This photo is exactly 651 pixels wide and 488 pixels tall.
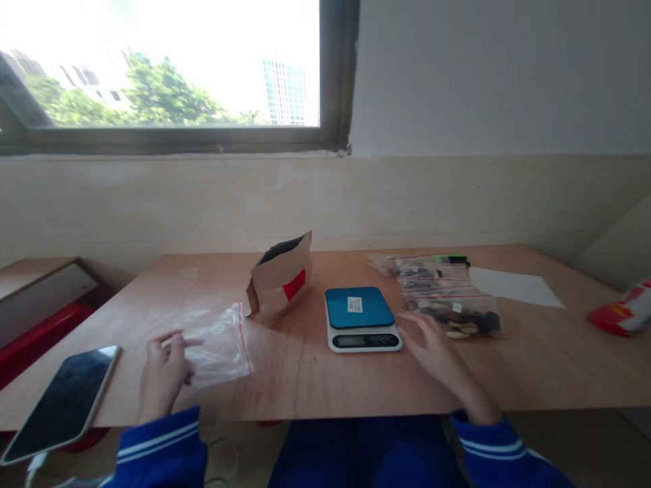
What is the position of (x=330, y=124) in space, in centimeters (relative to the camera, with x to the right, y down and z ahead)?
(1.2, -36.1, 49.7)

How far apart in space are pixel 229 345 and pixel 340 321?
7.91 inches

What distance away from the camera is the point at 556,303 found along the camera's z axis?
49.8 cm

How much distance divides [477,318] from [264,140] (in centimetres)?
70.4

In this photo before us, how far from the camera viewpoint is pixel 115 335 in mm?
414

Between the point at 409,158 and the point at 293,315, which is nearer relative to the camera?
the point at 293,315

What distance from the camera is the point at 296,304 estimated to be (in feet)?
1.655

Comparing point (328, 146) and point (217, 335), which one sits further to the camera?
point (328, 146)

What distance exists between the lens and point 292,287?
418 millimetres

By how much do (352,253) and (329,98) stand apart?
1.616 ft

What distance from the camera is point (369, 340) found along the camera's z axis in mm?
398

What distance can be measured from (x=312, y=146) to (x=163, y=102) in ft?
16.256

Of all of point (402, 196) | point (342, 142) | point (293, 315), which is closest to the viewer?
point (293, 315)

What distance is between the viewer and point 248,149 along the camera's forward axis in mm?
552

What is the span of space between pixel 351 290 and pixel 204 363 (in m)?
0.320

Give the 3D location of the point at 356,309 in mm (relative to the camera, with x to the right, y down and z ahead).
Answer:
(66, 183, 451)

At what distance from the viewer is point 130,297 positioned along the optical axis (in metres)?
0.514

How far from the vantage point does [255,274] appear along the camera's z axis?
327 millimetres

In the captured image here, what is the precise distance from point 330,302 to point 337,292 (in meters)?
0.042

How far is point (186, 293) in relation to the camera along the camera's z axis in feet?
1.766

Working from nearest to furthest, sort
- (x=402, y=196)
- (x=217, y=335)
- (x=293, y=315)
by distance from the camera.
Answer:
(x=217, y=335), (x=293, y=315), (x=402, y=196)

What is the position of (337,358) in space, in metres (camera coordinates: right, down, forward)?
(0.021, 0.267, 0.376)

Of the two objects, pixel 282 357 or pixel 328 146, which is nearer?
pixel 282 357
